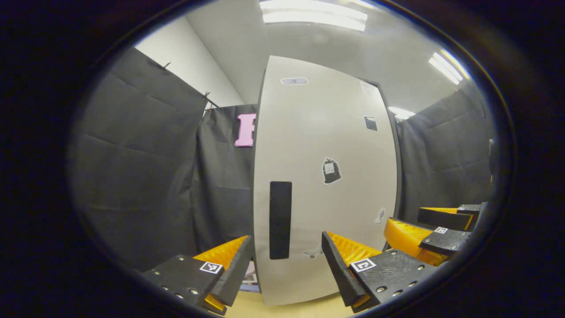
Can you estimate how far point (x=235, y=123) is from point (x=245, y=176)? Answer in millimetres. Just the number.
545
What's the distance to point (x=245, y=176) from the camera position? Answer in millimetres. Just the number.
970
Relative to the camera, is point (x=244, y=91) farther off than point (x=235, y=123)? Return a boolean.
True
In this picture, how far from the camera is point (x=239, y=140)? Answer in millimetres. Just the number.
1076
